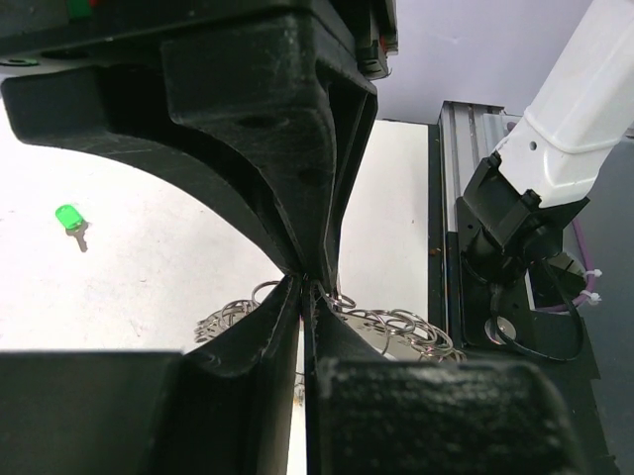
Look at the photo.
What's the distance to the spot at (497, 118) from the camera position?
Answer:
Approximately 60.1 centimeters.
What's the distance to the spot at (438, 313) from the camera position?
Answer:
Approximately 41.1 centimeters.
What's the distance to the spot at (239, 343) from the camera position?
Answer:
Approximately 8.4 centimeters.
